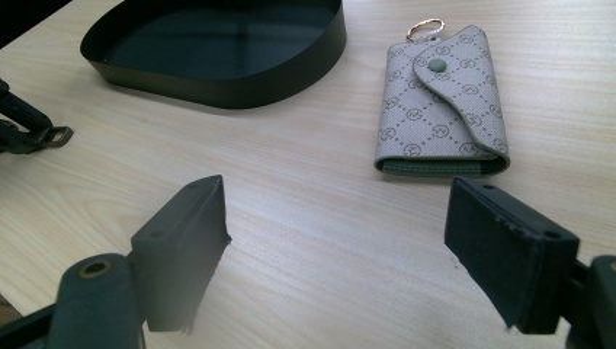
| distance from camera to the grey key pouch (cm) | 17.5 |
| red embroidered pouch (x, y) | no red embroidered pouch in view |
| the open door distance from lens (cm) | not visible |
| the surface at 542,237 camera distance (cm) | 6.2 |
